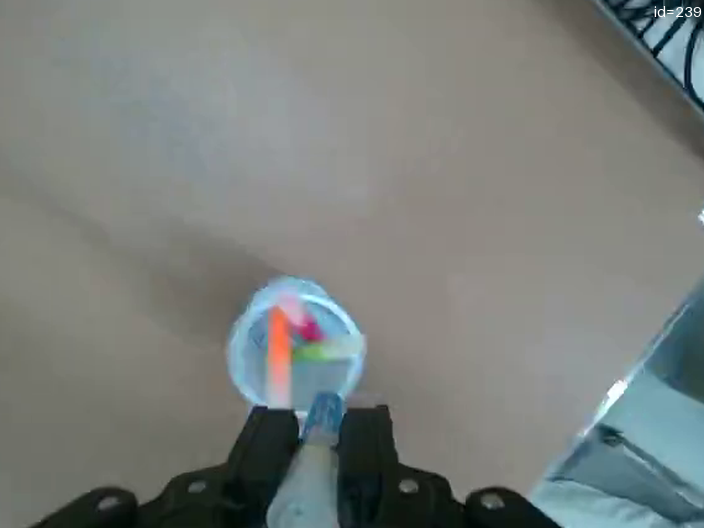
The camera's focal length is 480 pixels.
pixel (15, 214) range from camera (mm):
371
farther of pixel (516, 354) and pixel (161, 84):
pixel (516, 354)
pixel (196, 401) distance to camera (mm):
410
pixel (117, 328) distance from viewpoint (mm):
393
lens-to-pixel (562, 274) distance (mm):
449
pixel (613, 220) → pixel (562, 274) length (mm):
70
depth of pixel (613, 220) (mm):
450
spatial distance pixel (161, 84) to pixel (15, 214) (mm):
153
